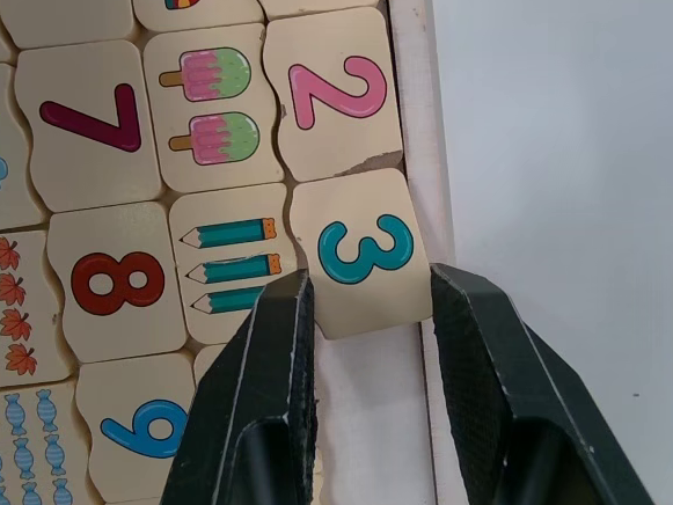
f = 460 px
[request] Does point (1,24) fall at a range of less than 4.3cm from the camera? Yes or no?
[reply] No
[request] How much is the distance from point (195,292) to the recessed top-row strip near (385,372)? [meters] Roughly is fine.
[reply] About 0.05m.
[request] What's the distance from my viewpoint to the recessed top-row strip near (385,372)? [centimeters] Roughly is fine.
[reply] Estimated at 11cm.
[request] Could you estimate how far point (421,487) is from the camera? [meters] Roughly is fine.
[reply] 0.12m, roughly.
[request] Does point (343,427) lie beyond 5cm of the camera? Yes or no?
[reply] Yes
